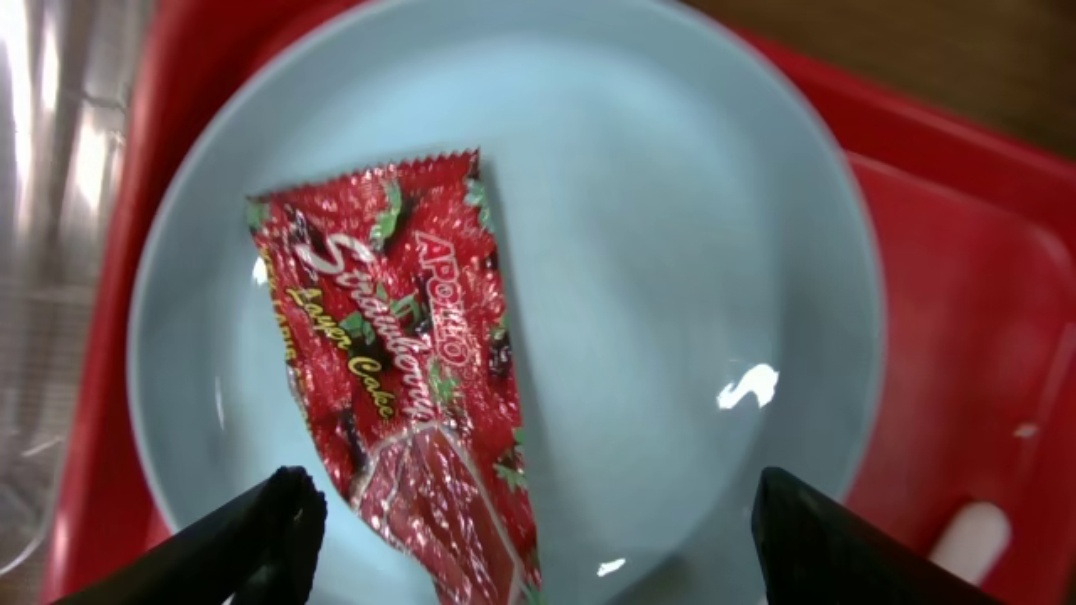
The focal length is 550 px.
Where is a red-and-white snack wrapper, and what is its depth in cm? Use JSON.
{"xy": [395, 355], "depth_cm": 13.1}
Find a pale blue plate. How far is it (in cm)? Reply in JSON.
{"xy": [673, 286], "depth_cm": 15.6}
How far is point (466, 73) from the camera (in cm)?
13.6
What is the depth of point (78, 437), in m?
0.121
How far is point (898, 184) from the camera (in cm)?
16.7
